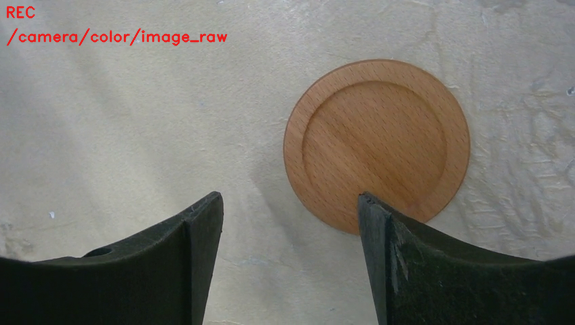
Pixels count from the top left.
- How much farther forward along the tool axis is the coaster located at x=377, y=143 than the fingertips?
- 1.8 centimetres
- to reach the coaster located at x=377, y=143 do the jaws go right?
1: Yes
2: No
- 1
